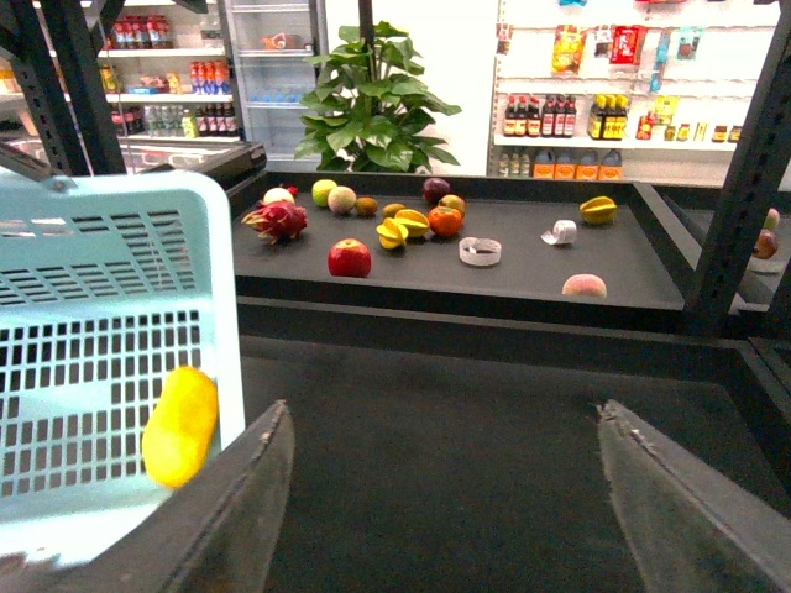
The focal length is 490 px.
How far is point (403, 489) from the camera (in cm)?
61.0
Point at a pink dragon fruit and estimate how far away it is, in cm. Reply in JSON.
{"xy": [277, 221], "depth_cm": 123.3}
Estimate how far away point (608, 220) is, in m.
1.332
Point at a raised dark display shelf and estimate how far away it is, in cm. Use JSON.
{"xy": [518, 266], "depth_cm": 114.1}
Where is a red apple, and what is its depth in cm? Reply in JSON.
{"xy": [350, 258], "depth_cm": 105.5}
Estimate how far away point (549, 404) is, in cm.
73.2
